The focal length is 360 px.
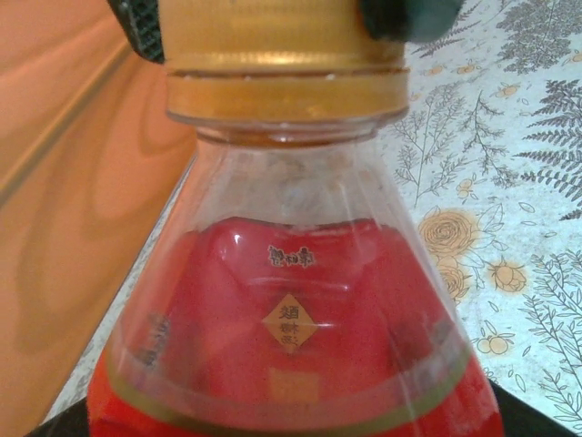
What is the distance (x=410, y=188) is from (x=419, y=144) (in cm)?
5.3

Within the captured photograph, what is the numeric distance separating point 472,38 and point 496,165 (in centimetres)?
18.8

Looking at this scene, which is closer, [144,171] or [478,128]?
[478,128]

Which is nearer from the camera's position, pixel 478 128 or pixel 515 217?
pixel 515 217

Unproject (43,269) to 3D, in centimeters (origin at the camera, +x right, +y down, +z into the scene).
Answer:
(-34.2, 7.1, 48.3)

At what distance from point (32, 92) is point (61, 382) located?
403 mm

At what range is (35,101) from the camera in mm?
484

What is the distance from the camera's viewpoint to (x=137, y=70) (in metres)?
0.602

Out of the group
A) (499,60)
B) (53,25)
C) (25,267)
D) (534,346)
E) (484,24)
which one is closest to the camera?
(534,346)

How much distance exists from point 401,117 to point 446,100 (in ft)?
0.153

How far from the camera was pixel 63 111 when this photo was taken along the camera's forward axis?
0.510 m

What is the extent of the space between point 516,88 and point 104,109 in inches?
21.87

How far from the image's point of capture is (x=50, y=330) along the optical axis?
1.594ft

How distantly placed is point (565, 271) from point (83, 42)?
2.137 ft

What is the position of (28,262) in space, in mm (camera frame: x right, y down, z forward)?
(-353, 60, 471)

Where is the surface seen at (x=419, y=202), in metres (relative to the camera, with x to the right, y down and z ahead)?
(0.109, -0.013, 0.301)

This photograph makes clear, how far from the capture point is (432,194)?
29.8 cm

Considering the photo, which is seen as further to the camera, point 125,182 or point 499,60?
point 125,182

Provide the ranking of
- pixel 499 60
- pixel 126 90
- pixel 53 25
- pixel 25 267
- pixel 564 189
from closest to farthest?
pixel 564 189 < pixel 499 60 < pixel 25 267 < pixel 53 25 < pixel 126 90

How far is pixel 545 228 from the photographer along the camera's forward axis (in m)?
0.231

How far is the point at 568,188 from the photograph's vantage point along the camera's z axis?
23.7 centimetres

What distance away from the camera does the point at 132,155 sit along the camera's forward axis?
59.0cm

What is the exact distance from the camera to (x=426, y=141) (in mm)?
335
